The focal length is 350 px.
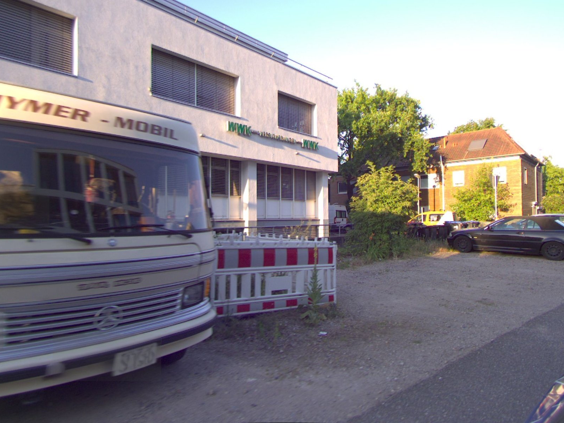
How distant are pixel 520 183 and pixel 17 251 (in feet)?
106

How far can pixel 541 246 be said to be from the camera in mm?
11243

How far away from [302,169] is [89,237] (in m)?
17.1

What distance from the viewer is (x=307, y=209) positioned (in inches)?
769

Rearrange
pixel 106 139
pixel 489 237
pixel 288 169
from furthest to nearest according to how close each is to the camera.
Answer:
1. pixel 288 169
2. pixel 489 237
3. pixel 106 139

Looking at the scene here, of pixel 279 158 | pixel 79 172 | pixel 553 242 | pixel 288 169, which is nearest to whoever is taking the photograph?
pixel 79 172

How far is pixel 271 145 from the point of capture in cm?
1632

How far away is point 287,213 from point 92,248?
52.5ft

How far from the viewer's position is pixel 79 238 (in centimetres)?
242

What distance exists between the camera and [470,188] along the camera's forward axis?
1034 inches

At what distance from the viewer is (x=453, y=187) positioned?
30.5 metres

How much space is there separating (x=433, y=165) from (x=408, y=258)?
23299 mm

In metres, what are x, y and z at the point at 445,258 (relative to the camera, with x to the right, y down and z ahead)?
(5.23, 1.43, 11.16)

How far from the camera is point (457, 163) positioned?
99.6 feet

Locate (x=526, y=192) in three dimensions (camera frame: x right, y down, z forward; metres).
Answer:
(19.20, -1.41, 27.27)

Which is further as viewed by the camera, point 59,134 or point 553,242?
point 553,242

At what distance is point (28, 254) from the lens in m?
2.23

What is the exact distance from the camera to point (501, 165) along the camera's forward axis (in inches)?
1101

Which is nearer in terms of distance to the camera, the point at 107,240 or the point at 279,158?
the point at 107,240

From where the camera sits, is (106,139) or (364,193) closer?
(106,139)

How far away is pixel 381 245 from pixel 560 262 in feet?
16.6

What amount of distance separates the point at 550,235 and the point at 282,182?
36.8 ft

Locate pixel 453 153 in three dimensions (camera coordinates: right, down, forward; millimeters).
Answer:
(15339, -4967, 30969)
